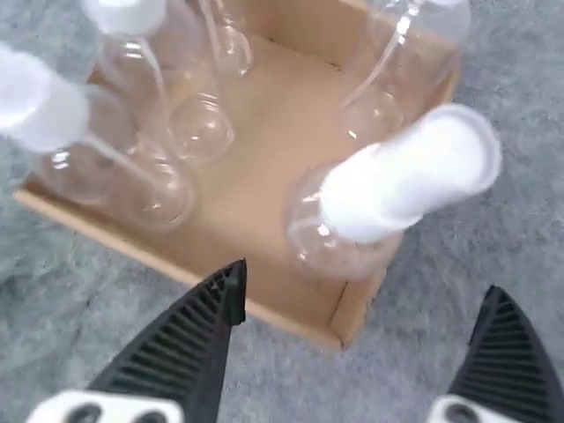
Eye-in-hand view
**Question:** How much depth separates the spot at [40, 349] from the spot at [152, 100] in mm? No need to be exact. Spell it out.
**Answer:** thirty-eight millimetres

**Question:** Estimate the camera's range to the spot at [448, 260]. In mm, please. No need to be exact. Spell it out.
**Answer:** two hundred thirty-three millimetres

**Question:** How far is the spot at [230, 98] from where the picture was taken in mm? No need to be exact. Spell it out.
**Answer:** two hundred fifty-nine millimetres

**Question:** Order the spot at [544, 129] and the spot at [434, 335] by distance to the camera: which is closest?
**Answer:** the spot at [434, 335]

**Question:** Could you estimate how far the spot at [407, 235] is from the camera in mm? No need to be exact. Spell it out.
**Answer:** two hundred thirty-six millimetres

**Question:** Based on this photo, what's the distance between the spot at [434, 335] and the spot at [152, 100] in mm? No need to be exact. Spell it out.
**Answer:** two hundred twenty-two millimetres

**Question:** Tell me how far it is between the spot at [544, 129] and the spot at [40, 349]. In mm, please. No need to be exact. Spell it out.
**Answer:** three hundred twenty-eight millimetres

